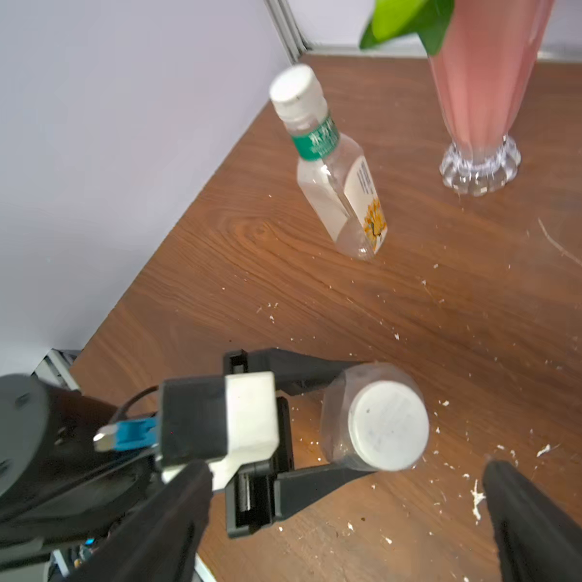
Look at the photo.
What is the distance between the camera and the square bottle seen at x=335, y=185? 12.4 inches
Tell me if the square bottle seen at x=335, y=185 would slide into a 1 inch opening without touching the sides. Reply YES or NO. NO
